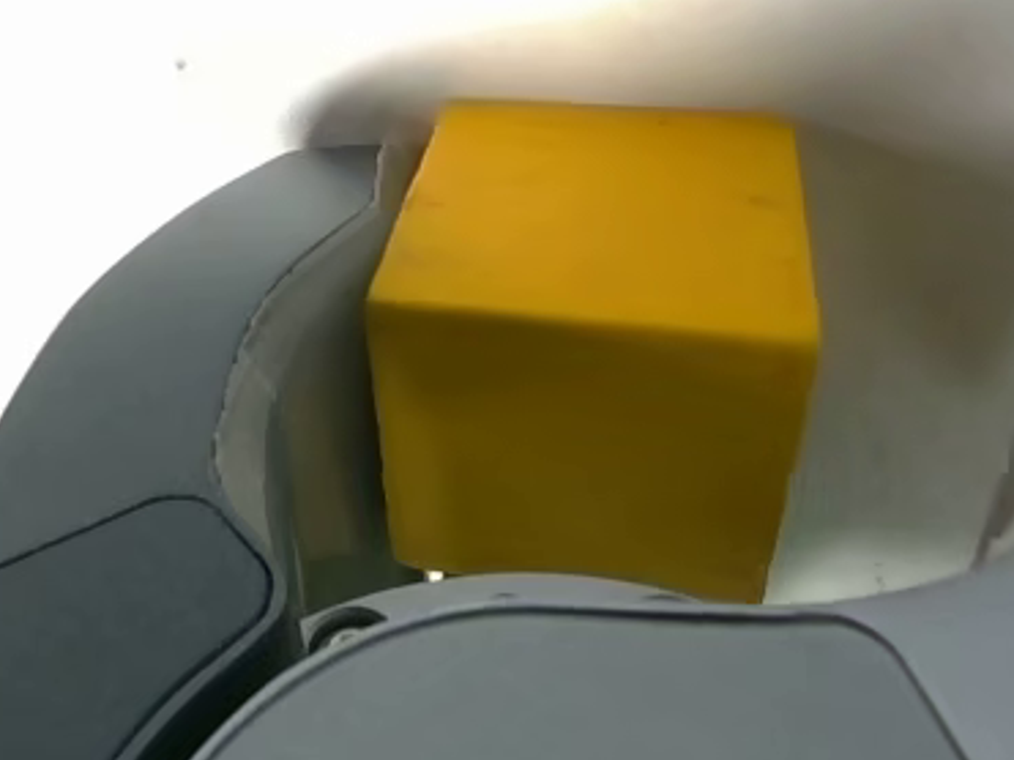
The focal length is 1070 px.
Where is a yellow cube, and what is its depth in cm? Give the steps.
Location: (594, 329)
Edges: (369, 320), (812, 365)
Size in the image = sqrt((812 - 369)^2 + (365 - 320)^2) = 445 px
Actual size: about 4.0 cm
Depth = focal length * actual size / size in the image = 1070 * 4.0 / 445 = 9.6 cm
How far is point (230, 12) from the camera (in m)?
0.131
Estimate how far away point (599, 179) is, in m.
0.114
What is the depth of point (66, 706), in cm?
6.4
